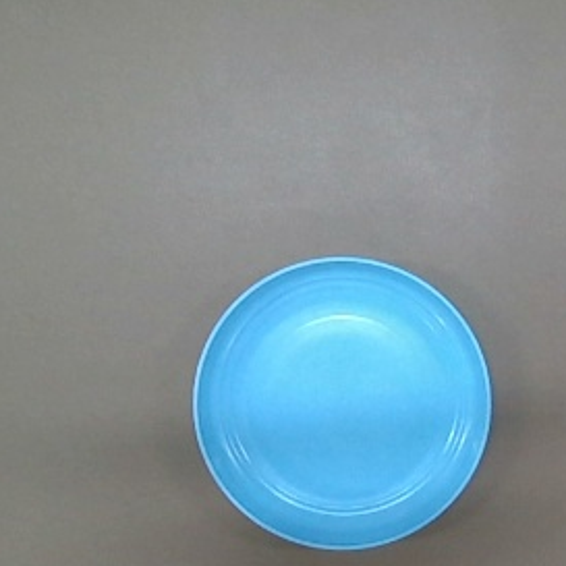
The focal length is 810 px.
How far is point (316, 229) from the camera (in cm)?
54.5
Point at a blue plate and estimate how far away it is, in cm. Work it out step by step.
Pixel: (343, 397)
Edges: (193, 403), (490, 403)
Apparent size = 490 − 193 = 297 px
Physical size ≈ 19.7 cm
Depth = focal length × physical size ÷ apparent size = 810 × 19.7 ÷ 297 = 53.7 cm
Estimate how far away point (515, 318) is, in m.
0.56
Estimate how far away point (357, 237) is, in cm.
54.7
